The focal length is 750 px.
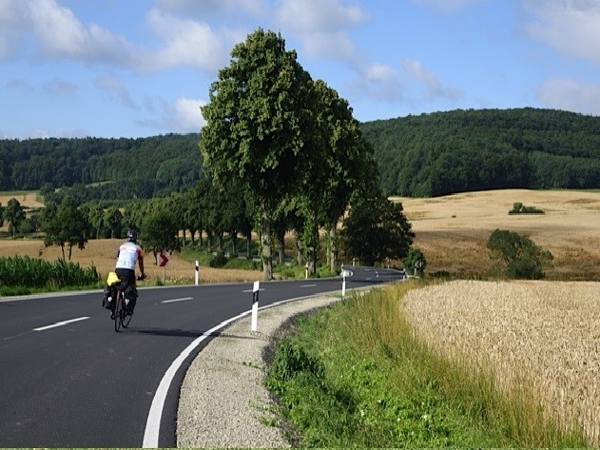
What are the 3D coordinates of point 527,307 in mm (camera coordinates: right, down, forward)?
(6415, 2335, 21293)

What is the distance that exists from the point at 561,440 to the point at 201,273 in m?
37.4

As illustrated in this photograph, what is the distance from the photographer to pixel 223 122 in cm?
4000

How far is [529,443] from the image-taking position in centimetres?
789

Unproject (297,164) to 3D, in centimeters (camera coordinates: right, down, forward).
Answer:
(-16, -335, 4150)

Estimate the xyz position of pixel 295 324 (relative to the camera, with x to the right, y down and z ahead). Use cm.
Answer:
(-12, 260, 1967)

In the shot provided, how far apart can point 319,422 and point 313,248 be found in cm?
4236

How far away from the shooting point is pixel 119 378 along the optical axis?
1027 cm

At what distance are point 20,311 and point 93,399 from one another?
1034 cm

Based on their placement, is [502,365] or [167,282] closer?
[502,365]

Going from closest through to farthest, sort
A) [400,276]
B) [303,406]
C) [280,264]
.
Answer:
[303,406] < [400,276] < [280,264]

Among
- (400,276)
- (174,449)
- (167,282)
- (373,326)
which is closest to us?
(174,449)

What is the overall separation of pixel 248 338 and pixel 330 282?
26.1 meters

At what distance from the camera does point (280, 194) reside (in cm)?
4234

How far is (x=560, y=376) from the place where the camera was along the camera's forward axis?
9.24 meters

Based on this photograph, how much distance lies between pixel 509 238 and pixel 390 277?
66.0 ft

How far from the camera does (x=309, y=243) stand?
1992 inches

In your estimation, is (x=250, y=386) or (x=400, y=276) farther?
(x=400, y=276)

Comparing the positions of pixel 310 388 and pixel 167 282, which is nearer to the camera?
pixel 310 388

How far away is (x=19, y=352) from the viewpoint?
12.1 meters

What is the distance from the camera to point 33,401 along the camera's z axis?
28.5ft

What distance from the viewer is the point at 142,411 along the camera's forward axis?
27.5ft

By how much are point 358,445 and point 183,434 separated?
5.76 ft
